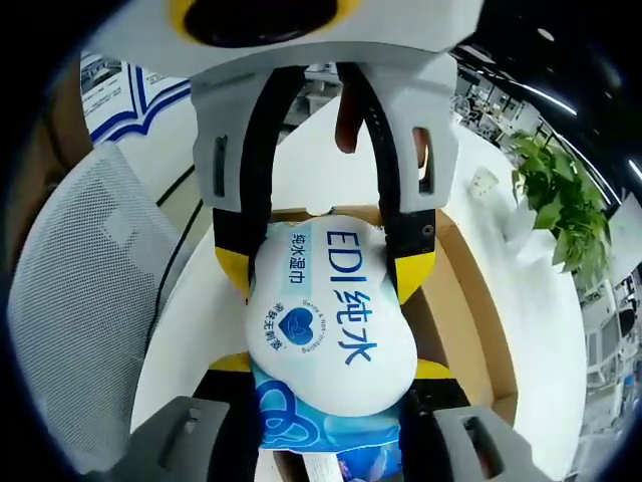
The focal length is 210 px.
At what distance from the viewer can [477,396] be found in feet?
0.534

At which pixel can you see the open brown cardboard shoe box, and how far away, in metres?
[471,291], 0.265 metres

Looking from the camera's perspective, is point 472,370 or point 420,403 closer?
point 420,403

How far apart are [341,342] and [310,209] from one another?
11.23 inches

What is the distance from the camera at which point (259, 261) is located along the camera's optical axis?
0.099 meters

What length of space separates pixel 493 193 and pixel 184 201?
6.075 feet

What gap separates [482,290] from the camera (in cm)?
25.3

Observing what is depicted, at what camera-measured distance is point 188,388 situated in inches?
6.54

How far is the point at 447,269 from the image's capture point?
0.914 ft

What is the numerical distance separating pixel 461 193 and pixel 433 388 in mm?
554

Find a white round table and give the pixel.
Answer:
(201,331)

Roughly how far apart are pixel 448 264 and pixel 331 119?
565 mm

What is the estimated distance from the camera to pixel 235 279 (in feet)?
0.354

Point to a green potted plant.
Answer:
(562, 201)

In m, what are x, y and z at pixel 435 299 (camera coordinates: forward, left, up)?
(0.193, -0.104, -0.041)

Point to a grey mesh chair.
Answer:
(80, 281)

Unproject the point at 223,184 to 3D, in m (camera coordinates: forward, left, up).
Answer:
(0.079, 0.047, 0.032)

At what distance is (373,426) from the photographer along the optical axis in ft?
0.217

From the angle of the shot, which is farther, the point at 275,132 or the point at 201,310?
the point at 201,310

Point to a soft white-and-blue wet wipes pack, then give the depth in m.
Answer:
(331, 311), 0.086 m

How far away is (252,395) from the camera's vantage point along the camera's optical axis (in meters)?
0.066

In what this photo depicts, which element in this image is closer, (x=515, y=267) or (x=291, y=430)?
(x=291, y=430)
